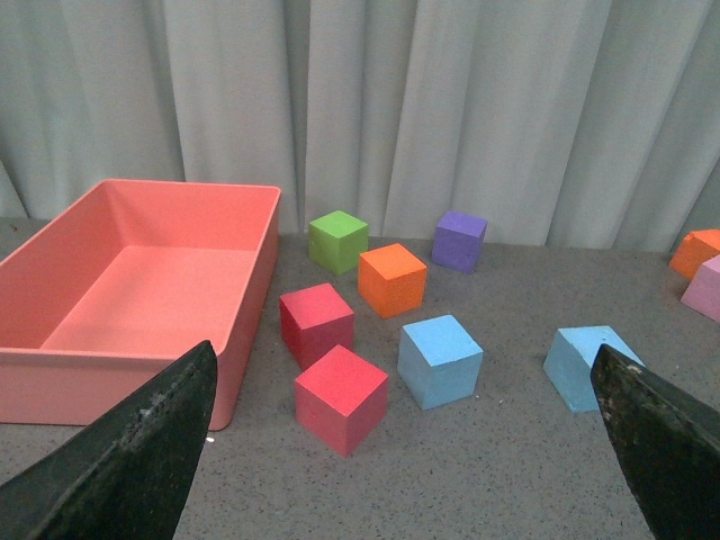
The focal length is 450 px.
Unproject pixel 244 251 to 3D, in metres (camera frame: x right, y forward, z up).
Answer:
(-0.168, 0.658, 0.037)

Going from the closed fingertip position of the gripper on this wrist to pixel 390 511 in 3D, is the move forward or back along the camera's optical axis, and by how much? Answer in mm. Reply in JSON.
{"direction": "forward", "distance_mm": 247}

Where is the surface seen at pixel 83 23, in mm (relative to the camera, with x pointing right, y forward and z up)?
(-337, 545, 310)

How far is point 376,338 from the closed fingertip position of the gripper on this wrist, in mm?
421

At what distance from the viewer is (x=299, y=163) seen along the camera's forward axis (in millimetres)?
669

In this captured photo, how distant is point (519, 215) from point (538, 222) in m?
0.037

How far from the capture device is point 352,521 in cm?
34.0

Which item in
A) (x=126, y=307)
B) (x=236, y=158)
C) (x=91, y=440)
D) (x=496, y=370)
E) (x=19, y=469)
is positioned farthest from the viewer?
(x=236, y=158)

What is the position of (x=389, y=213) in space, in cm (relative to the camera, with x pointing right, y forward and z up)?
(4.7, 69.5, 9.8)

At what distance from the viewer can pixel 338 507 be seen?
1.141 feet

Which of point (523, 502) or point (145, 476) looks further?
point (523, 502)

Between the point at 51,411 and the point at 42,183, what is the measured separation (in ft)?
1.516

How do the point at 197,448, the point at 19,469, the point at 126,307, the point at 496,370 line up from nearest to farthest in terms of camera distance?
1. the point at 197,448
2. the point at 19,469
3. the point at 496,370
4. the point at 126,307

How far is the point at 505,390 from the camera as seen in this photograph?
1.515 feet

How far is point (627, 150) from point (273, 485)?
0.632 metres

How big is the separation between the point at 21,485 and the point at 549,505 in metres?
0.391

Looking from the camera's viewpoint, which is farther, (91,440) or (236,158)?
(236,158)

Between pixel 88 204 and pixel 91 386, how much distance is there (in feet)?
0.977

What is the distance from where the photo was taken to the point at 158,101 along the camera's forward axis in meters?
0.619

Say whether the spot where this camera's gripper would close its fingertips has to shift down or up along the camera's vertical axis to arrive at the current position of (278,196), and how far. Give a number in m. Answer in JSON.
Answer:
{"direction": "up", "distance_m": 0.125}

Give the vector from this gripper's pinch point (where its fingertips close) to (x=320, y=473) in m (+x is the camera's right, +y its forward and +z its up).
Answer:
(-0.042, 0.271, -0.142)

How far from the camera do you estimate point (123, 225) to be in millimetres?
632

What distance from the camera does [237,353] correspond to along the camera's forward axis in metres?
0.408

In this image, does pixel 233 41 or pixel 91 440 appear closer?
pixel 91 440

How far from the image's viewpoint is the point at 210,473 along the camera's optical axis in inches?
14.42

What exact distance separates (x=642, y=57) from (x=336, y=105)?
400 millimetres

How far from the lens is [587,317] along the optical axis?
22.73 inches
